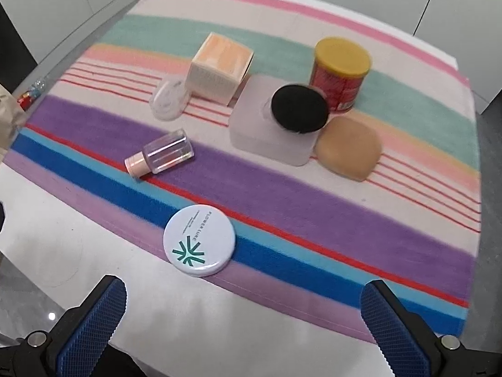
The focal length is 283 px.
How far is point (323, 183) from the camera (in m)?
0.246
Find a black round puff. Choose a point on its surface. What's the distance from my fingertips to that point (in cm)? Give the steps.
Where the fingertips would meet: at (243, 276), depth ≈ 12.9 cm
Black round puff: at (298, 107), depth ≈ 23.3 cm
Ahead = object depth - fingertip depth = 23.3 - 12.9 = 10.4 cm
Right of the fingertips ≈ 4.9 cm
Down from the fingertips ≈ -11.6 cm
Distance = √(ahead² + right² + down²) = √(10.4² + 4.9² + (-11.6)²) = 16.3 cm
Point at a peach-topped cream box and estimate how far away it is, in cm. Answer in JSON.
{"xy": [221, 67], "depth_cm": 23.9}
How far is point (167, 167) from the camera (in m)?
0.244
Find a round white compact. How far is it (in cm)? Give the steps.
Pixel: (200, 247)
Edges: (164, 229), (233, 252)
Span in pixels = √((233 - 164)² + (252 - 229)²) = 73 px
Real span ≈ 5.7 cm
Depth = focal length · real span / span in pixels = 283 · 5.7 / 73 = 22.1 cm
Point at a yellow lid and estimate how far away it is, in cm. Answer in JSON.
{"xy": [340, 72], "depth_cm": 22.5}
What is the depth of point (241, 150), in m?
0.260
